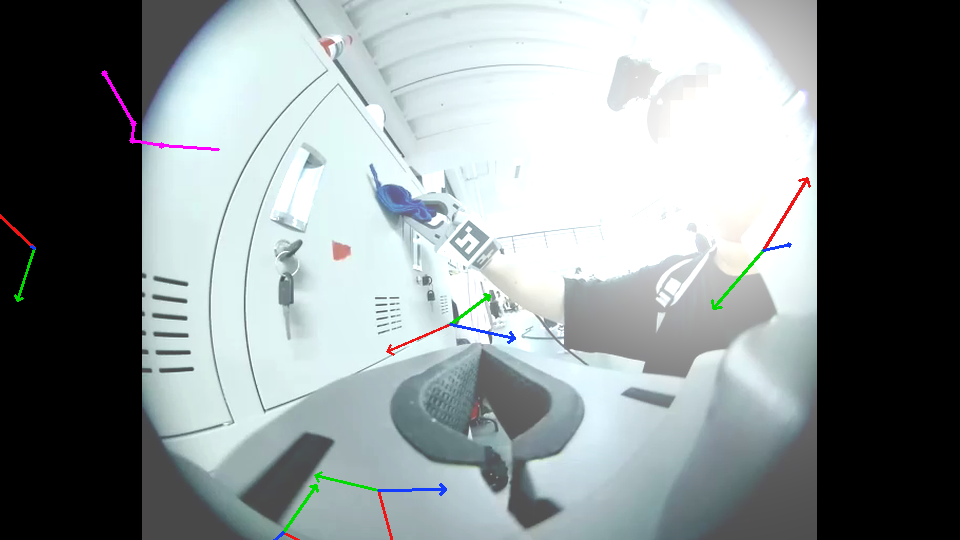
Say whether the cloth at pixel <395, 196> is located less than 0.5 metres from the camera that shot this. yes
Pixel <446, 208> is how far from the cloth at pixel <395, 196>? 0.104 metres
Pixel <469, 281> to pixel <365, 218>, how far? 1.167 metres
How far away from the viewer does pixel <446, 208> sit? 0.293 metres
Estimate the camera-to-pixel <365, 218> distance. 0.215 metres
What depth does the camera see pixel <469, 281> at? 1.364 metres
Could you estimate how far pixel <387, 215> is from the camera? 0.276 metres
